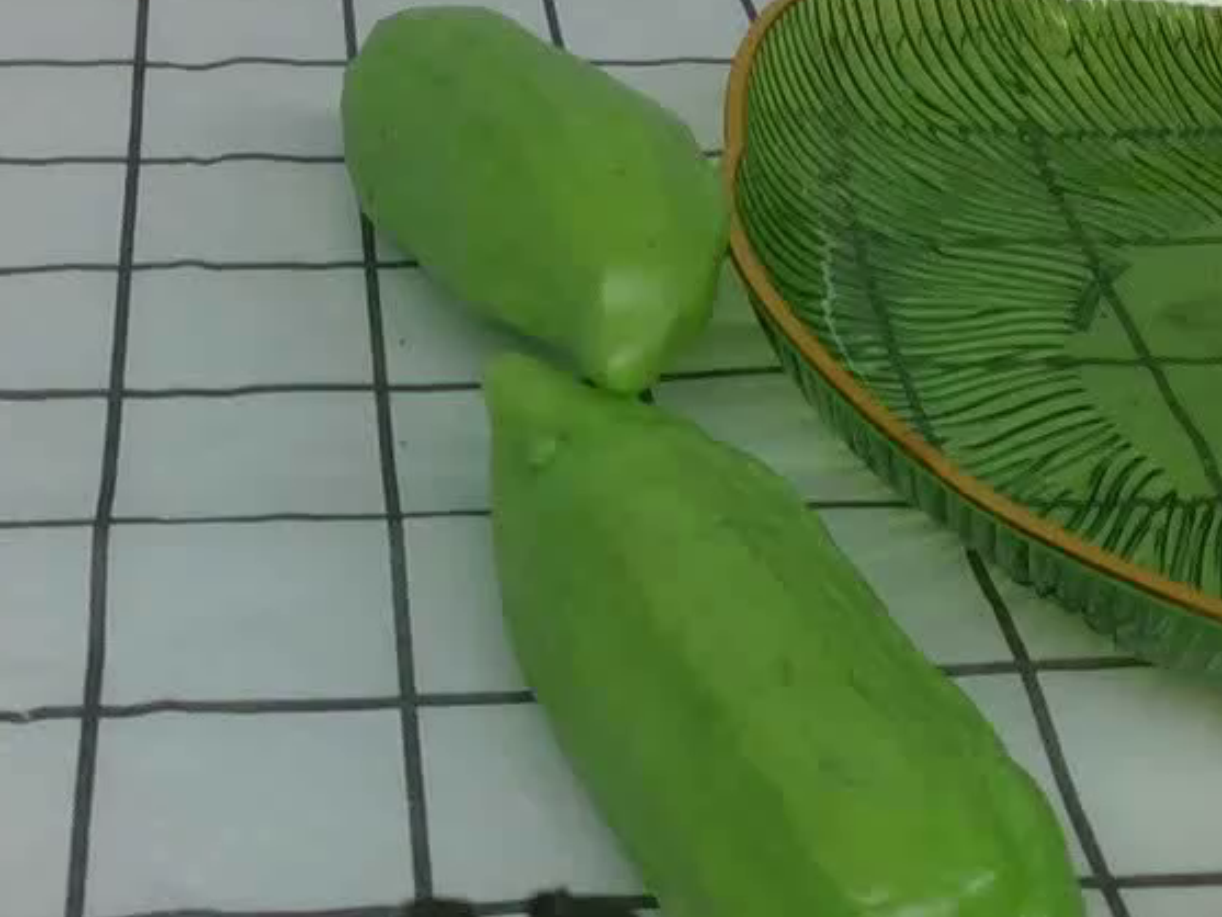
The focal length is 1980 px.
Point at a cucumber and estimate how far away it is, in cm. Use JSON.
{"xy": [812, 795], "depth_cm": 23.2}
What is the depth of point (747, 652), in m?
0.248
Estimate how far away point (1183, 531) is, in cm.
33.4
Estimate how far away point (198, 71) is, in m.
0.440
